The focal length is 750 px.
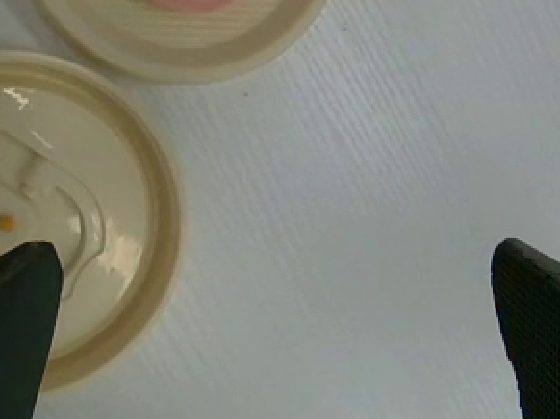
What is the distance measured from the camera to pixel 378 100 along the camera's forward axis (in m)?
0.300

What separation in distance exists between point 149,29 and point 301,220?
96 millimetres

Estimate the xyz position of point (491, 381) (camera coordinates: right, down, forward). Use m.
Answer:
(0.097, 0.079, 0.351)

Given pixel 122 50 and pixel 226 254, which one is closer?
pixel 122 50

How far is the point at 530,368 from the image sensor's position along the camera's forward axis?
13.0cm

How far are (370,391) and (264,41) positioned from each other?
0.516 feet

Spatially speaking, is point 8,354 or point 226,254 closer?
point 8,354

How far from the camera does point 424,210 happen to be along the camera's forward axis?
0.318 meters

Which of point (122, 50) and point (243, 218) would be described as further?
point (243, 218)

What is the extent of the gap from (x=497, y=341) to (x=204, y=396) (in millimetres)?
139

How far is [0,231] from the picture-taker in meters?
0.248

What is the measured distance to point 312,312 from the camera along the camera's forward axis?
1.007 ft

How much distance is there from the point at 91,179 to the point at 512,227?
18.9 cm

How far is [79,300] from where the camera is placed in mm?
261

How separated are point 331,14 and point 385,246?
0.098 meters

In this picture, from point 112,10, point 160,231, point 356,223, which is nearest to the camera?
point 112,10

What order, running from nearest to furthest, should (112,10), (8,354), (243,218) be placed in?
1. (8,354)
2. (112,10)
3. (243,218)

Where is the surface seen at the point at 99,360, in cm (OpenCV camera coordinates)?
(-6.3, 5.2, 26.3)

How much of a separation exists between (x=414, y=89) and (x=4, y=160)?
0.527ft

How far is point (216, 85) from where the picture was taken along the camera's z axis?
10.74 inches

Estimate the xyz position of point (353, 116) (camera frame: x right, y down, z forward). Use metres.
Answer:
(0.029, -0.037, 0.297)

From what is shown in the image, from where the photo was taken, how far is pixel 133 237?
26.4 cm

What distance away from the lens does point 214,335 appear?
11.49 inches
